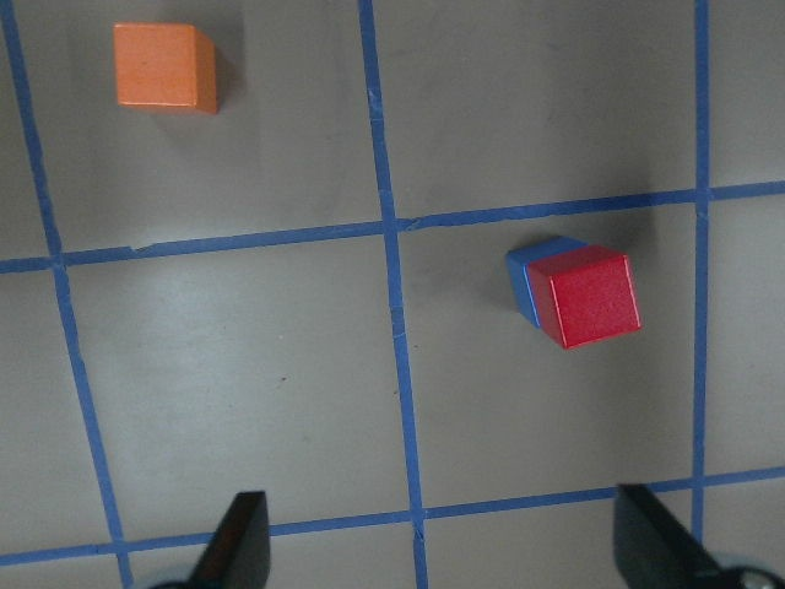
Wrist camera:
> Judging from the image, how far is the blue block at pixel 525,260 from the red block at pixel 591,295?
about 0.06 meters
> I'm curious how wide the red block at pixel 591,295 is.
about 0.06 meters
> Find which of the red block at pixel 591,295 and the blue block at pixel 525,260 lies farther from the camera.
the blue block
